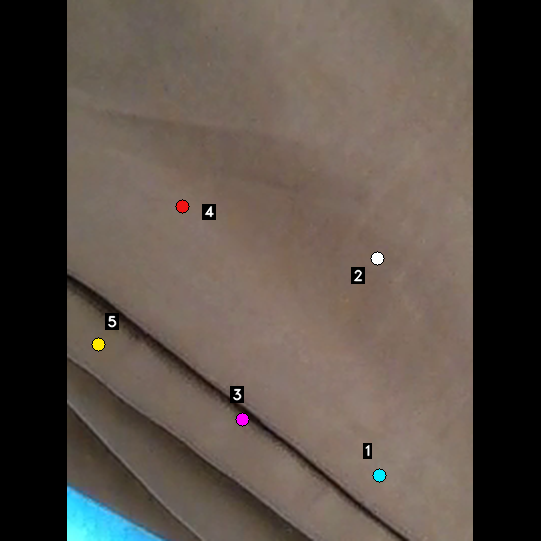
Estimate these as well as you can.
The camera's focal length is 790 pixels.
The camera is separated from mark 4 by twenty-four centimetres.
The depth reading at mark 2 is twenty-four centimetres.
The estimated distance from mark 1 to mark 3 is four centimetres.
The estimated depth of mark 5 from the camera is twenty-two centimetres.
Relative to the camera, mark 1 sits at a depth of twenty-one centimetres.
